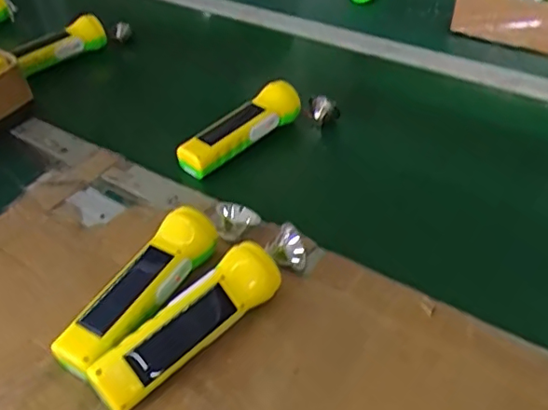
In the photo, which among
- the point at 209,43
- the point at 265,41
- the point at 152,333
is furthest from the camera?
the point at 265,41

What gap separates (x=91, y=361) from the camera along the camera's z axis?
42.5 cm

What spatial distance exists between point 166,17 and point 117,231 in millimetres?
661

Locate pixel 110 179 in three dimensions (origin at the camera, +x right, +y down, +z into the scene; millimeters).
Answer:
(-183, -29, 633)

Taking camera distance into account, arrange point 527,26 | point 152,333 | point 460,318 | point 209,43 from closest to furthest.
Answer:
point 152,333 → point 460,318 → point 527,26 → point 209,43

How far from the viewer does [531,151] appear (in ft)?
2.966

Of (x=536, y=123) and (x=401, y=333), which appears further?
(x=536, y=123)

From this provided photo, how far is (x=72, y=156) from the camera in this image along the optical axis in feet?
2.240

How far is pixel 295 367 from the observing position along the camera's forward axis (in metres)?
0.439

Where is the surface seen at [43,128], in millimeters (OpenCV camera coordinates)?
(-283, -94, 693)

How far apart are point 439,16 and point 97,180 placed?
2.045ft

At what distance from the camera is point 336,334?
464mm

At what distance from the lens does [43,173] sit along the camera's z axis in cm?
65.7

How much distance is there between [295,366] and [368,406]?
0.205ft

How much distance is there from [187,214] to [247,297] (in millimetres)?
101

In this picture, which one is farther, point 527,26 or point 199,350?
point 527,26

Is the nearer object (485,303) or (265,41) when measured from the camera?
(485,303)

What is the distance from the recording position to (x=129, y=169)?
0.646 meters

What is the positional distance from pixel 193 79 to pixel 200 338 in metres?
1.038

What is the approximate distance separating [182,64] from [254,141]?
0.688m

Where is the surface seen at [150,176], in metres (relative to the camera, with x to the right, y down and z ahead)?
(-0.136, -0.031, 0.620)

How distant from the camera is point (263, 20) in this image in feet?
3.029

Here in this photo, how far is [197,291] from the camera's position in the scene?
448mm
